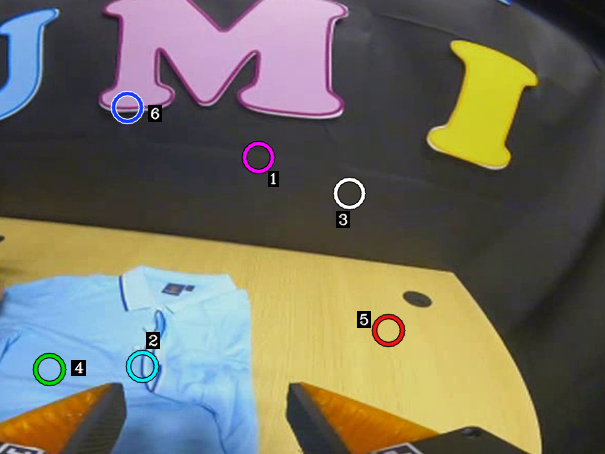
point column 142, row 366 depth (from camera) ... 281 mm
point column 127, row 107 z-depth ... 403 mm
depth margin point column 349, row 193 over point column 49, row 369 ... 305 mm
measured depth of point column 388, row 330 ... 451 mm
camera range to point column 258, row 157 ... 483 mm
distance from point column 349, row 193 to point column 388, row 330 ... 255 mm
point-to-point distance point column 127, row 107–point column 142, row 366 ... 427 mm
